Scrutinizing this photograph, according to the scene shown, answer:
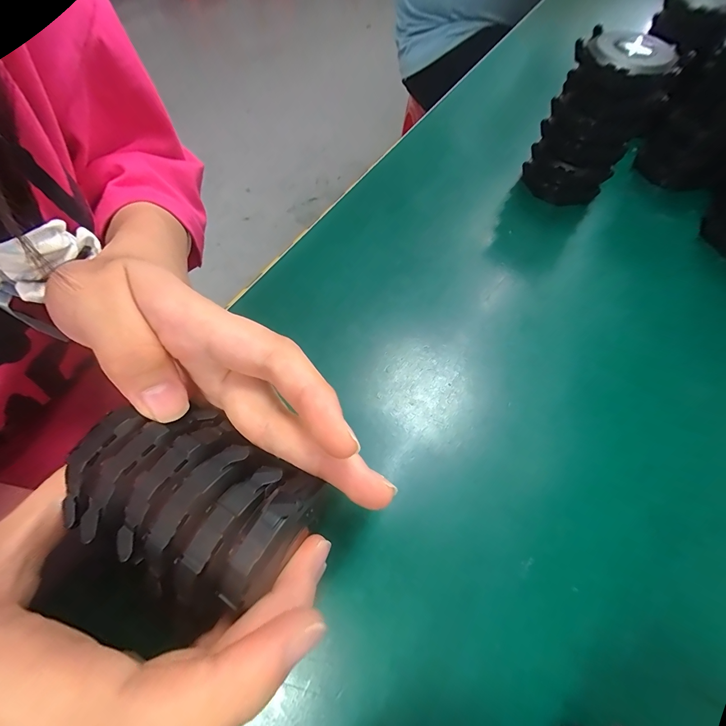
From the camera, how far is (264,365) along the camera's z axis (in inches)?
4.38

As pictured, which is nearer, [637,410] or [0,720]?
[0,720]

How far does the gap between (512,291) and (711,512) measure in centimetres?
32.5

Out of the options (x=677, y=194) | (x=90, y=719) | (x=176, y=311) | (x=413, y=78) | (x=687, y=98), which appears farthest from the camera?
(x=413, y=78)

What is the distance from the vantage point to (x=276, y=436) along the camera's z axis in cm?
11.3

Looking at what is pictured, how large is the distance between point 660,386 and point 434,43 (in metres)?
0.845

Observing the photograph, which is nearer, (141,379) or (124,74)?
(141,379)

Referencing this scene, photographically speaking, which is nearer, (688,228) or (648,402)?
(688,228)

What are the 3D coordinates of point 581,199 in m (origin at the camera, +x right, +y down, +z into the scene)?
(0.153, -0.115, 0.233)

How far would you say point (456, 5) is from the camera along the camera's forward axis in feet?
2.145

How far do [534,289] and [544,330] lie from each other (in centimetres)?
6.9

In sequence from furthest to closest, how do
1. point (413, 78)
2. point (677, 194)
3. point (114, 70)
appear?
point (413, 78), point (677, 194), point (114, 70)

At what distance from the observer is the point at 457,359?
24.32 inches

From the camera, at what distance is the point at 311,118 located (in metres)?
1.624

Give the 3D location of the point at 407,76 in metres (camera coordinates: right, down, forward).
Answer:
(0.114, -0.734, 0.851)

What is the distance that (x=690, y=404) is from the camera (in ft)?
1.127

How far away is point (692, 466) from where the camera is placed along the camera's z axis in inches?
14.44

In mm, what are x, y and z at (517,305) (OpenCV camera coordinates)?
(211, -79, 454)

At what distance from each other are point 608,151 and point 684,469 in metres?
0.367

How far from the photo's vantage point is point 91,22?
0.630 feet

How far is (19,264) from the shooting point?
0.163 metres

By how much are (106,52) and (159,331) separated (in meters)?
0.216

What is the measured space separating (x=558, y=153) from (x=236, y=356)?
0.246 metres
